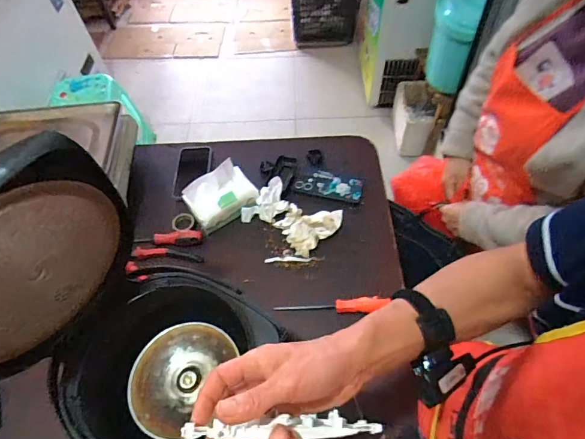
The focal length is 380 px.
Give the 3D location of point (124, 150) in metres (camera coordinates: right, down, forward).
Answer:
(-0.419, -0.173, 0.969)

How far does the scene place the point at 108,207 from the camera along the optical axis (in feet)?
1.660

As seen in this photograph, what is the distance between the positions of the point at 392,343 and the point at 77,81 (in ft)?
5.828

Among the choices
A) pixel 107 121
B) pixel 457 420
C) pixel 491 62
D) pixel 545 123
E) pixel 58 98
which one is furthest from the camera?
pixel 58 98

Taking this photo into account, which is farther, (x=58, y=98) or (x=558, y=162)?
(x=58, y=98)

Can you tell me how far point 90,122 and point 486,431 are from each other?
3.146ft

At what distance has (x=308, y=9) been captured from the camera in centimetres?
231.8

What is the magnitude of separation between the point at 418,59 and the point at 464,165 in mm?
1258

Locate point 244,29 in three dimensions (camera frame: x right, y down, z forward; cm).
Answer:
(-30.8, -124.4, 248.6)

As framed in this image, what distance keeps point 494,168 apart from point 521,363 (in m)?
0.472

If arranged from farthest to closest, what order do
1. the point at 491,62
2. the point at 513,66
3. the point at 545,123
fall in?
the point at 491,62, the point at 513,66, the point at 545,123

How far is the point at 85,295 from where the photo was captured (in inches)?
21.06

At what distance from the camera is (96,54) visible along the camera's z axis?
208.1 cm

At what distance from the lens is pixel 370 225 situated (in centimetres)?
83.3

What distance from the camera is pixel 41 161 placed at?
0.400 metres

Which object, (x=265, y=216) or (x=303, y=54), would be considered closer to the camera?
(x=265, y=216)

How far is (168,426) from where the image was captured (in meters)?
0.581

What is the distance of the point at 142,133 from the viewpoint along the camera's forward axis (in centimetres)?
192.4

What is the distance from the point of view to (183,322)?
661 millimetres

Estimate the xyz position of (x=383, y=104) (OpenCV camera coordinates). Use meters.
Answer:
(0.527, -0.662, 2.141)

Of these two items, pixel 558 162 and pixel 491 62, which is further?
pixel 491 62

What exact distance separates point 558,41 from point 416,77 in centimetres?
149.1

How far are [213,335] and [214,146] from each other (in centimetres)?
50.9
